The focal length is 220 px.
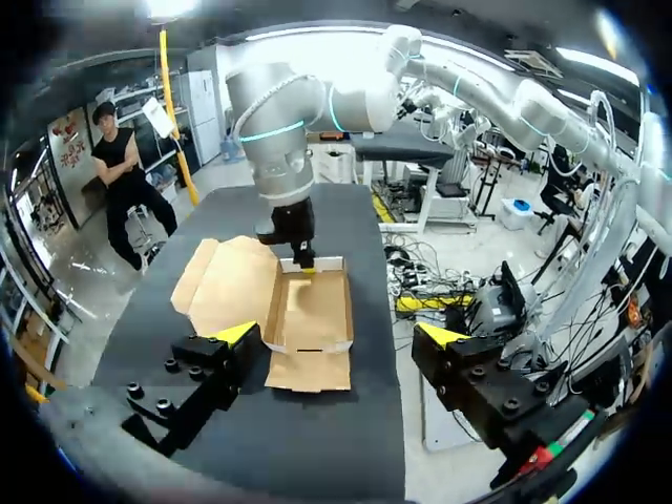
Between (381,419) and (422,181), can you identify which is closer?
(381,419)

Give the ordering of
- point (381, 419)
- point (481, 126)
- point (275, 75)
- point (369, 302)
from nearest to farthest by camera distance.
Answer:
point (275, 75)
point (381, 419)
point (369, 302)
point (481, 126)

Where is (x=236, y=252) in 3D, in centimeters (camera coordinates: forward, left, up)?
(42.1, 20.7, -1.2)

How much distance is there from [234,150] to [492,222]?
4.03 metres

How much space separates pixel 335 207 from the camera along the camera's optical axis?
2.314ft

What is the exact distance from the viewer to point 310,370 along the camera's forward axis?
32.7 centimetres

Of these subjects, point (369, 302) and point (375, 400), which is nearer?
point (375, 400)

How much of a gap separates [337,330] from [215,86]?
5.11 m

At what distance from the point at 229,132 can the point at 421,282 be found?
15.241ft

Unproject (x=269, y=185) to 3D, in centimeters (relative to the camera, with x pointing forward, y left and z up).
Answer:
(30.7, 10.1, 9.0)

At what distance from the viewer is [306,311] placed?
41.6 centimetres

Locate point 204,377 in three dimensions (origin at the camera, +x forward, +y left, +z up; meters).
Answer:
(0.056, 0.046, -0.045)

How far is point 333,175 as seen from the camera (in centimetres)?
235.9

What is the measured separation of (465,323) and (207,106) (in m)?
4.99

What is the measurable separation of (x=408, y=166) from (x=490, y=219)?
112.4 cm

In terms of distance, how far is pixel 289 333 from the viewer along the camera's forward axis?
1.244 feet

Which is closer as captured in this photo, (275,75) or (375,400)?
(275,75)

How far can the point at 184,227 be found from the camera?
0.64 meters

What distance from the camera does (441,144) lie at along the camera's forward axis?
4.732 ft

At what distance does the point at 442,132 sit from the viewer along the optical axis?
1.65 m

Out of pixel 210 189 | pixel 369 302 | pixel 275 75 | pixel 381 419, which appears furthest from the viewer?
pixel 210 189

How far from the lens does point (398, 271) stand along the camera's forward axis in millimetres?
1467

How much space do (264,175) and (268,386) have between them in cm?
33.4
